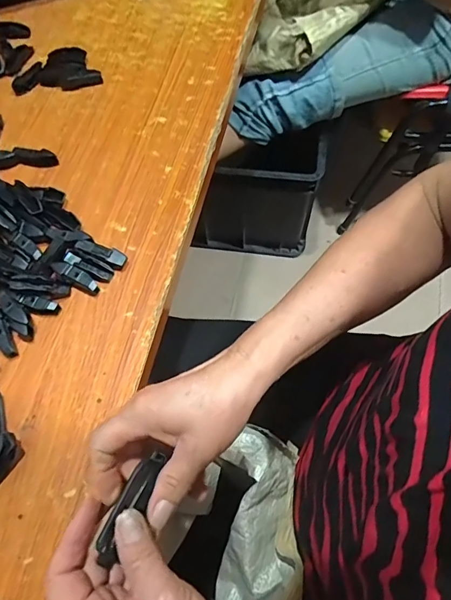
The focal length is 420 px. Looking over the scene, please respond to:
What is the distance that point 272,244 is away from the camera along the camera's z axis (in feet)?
3.54

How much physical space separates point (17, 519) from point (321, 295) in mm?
297

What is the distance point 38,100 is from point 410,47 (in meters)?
0.59

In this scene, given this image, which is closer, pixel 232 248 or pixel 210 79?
pixel 210 79

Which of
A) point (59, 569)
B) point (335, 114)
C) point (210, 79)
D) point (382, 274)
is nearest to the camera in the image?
point (59, 569)

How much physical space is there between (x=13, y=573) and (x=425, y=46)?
87.7 cm

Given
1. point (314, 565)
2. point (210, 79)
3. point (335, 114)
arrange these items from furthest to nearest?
point (335, 114) > point (210, 79) > point (314, 565)

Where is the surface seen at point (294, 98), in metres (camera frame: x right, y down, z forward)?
(0.122, -0.358, 0.747)

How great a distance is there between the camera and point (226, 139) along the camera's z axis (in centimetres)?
78.1

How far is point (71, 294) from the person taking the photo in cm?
41.2

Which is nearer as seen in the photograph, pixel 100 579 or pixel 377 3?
pixel 100 579

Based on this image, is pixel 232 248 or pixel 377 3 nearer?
pixel 377 3

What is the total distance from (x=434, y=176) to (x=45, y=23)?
57.1 centimetres

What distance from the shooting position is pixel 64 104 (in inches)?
20.60

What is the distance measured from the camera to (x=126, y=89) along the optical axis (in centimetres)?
53.1

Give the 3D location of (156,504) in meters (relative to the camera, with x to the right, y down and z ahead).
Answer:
(-0.046, 0.137, 0.281)

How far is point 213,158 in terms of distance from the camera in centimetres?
48.9

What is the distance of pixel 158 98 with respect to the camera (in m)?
0.52

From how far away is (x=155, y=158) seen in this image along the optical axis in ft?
1.59

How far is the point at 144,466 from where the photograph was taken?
30.2 centimetres

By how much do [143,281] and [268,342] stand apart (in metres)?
0.17

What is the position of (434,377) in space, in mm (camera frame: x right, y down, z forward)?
(124, 46, 250)

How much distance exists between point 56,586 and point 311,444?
0.833 ft
